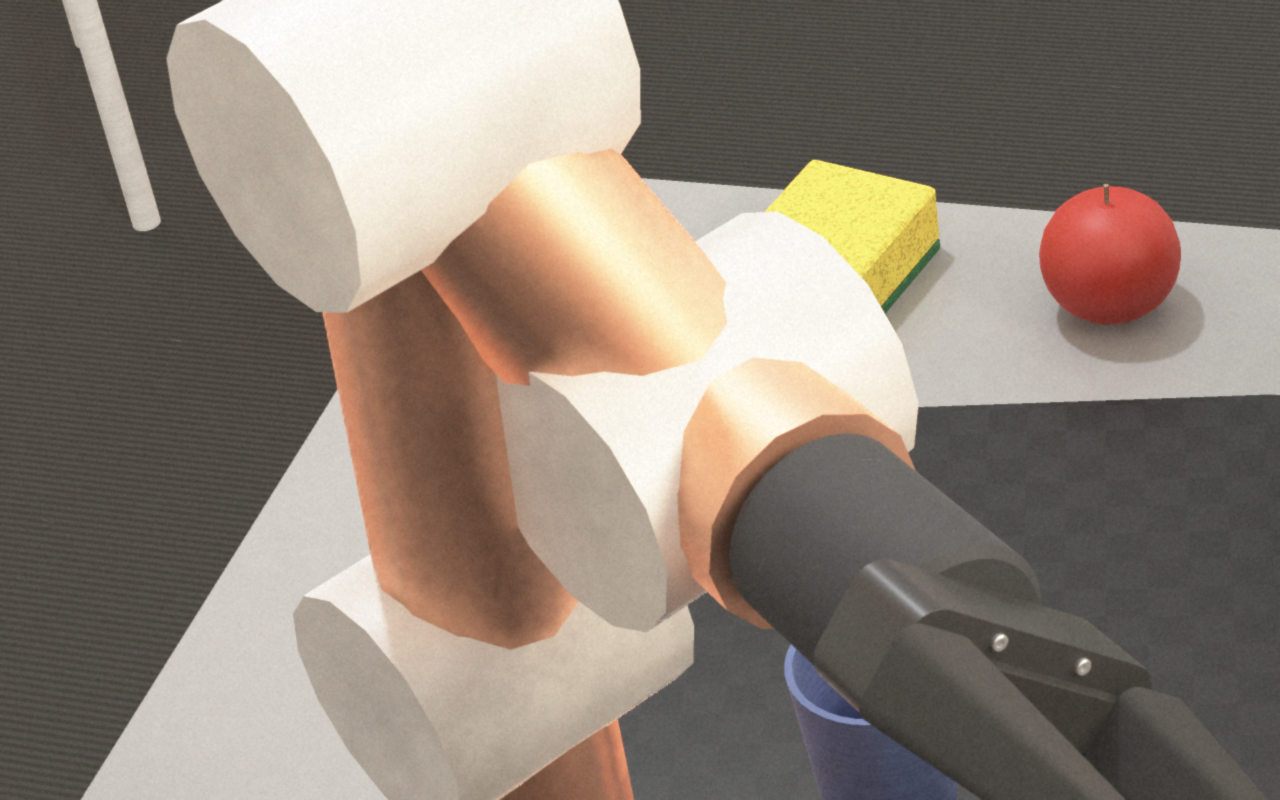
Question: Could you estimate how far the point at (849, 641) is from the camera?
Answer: Approximately 2.7 ft.

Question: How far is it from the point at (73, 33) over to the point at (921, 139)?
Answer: About 3.2 ft.

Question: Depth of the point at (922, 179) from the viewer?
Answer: It's 9.6 ft away.

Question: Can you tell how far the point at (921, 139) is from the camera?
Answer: I'd estimate 9.8 ft.

